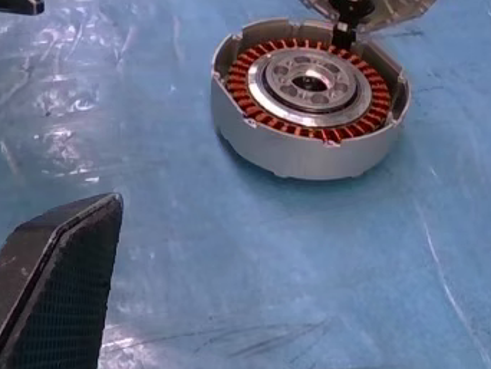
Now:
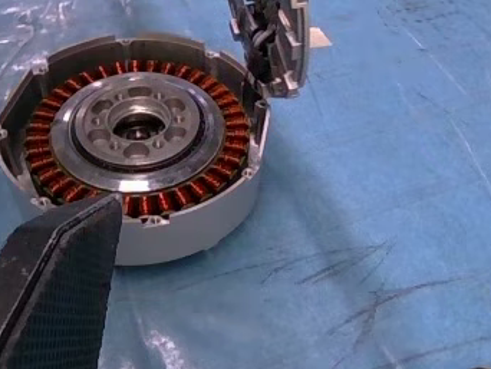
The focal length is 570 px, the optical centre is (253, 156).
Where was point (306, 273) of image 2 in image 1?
[241, 346]
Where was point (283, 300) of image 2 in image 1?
out of view
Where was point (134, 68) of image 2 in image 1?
moved
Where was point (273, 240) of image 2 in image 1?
[214, 310]
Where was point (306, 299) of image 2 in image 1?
out of view
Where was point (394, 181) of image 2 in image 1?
[344, 259]
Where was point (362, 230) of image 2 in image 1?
[303, 307]
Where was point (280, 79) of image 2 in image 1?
moved
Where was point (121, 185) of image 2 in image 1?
hidden
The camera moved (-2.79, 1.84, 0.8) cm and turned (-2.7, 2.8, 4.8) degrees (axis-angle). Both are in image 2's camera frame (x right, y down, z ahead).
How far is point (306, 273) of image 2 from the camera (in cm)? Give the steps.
Same point in image 1: (241, 346)
Lens distortion: small
Without the rotation = (241, 346) rotated by (2.7, -2.8, -4.8) degrees = (228, 318)
Shift in x = 228 - 306 = -78 px
Pixels from centre = 228 - 253 = -25 px
Depth = (focal length * move right - pixels from centre * move ahead) / shift = (570 * (-2.79) - (-25) * 0.8) / (-78) = (-1590.3 - (-20)) / (-78) = -1570.3 / (-78) = 20.1 cm
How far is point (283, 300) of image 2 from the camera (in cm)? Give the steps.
Same point in image 1: out of view, so can't triangulate
Depth ~ 19.0 cm
